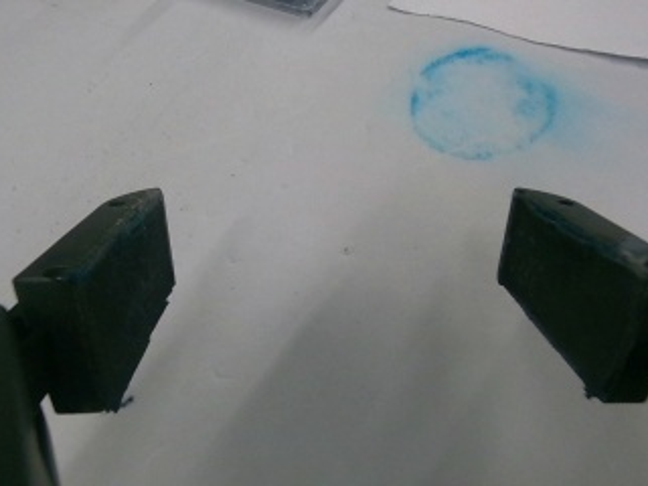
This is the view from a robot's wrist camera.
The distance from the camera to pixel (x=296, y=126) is 16.0 centimetres.
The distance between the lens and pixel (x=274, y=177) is 15.1 centimetres.
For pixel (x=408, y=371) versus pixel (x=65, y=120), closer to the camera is pixel (x=408, y=371).
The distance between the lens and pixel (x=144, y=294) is 8.7 centimetres.
